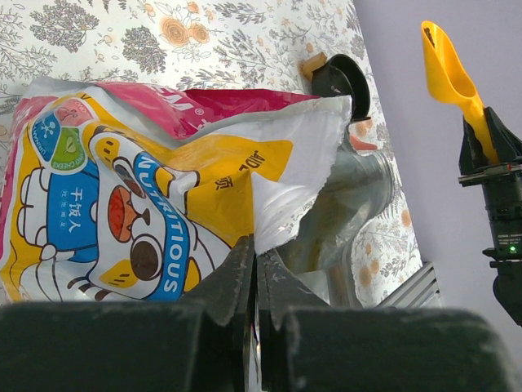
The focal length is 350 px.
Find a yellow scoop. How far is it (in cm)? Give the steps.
Pixel: (451, 85)
Endpoints: (421, 33), (492, 164)
Span in the image = sqrt((492 - 421)^2 + (164 - 33)^2) = 149 px
True span ≈ 20.5 cm
Depth = focal length * true span / span in the image = 350 * 20.5 / 149 = 48.2 cm
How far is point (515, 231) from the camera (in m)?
0.47
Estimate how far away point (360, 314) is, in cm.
3.4
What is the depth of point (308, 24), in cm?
67.7
